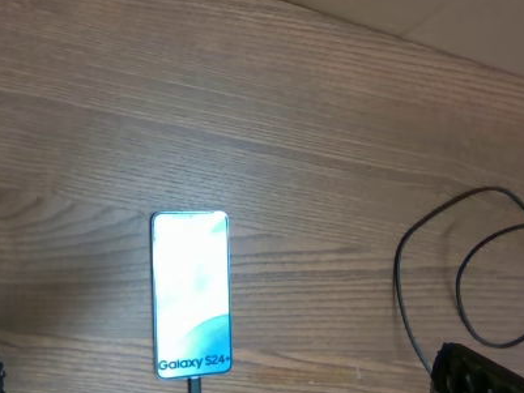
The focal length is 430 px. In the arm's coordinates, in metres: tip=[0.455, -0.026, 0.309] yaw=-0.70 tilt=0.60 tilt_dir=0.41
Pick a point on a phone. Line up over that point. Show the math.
Phone: pixel (191, 236)
Spot straight below the gripper: (104, 276)
Offset right in the picture ~ 0.081 m
Offset up in the picture ~ 0.038 m
Picture right, in the arm's axes = (cos(yaw), sin(yaw)) = (cos(-0.70), sin(-0.70)) = (0.765, -0.644)
Picture up, in the arm's axes = (-sin(yaw), cos(yaw)) = (0.644, 0.765)
Move = offset right * picture right + offset up * picture up = 0.081 * (0.765, -0.644) + 0.038 * (0.644, 0.765) = (0.086, -0.023) m
New position = tip + move = (0.455, -0.026) + (0.086, -0.023) = (0.541, -0.049) m
Length of the move = sqrt(0.086**2 + (-0.023)**2) = 0.089 m
Lined up before the move (within 0.02 m)? 0.089 >= 0.02, so no
